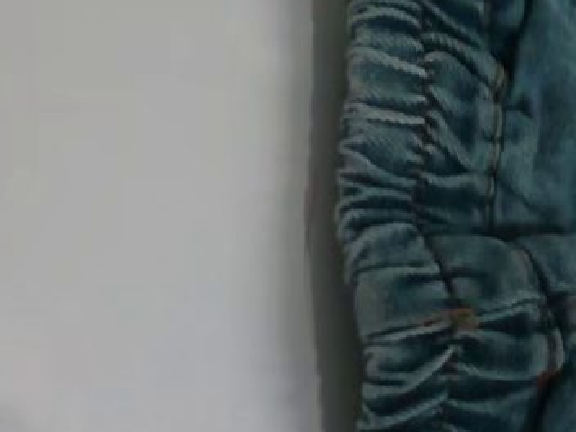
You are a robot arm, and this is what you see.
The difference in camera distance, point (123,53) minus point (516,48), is -1.8 inches.
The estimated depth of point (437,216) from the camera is 8.1 inches.
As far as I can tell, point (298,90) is 8.1 inches from the camera.
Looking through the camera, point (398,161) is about 7.9 inches away.
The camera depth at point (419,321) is 7.5 inches.
